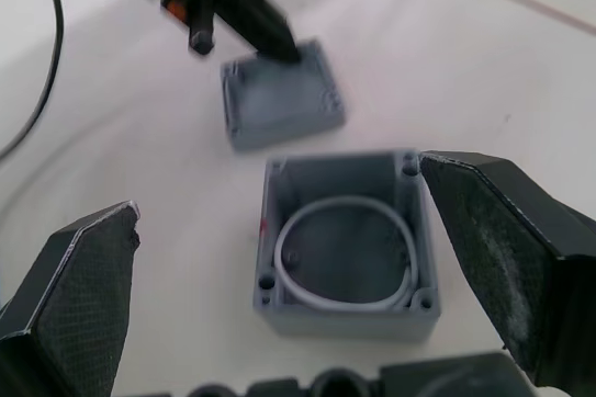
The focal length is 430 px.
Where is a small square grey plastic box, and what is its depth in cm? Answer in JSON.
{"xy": [348, 257], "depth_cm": 19.1}
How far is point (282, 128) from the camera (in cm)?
25.8
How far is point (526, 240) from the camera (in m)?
0.065
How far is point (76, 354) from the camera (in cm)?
6.9
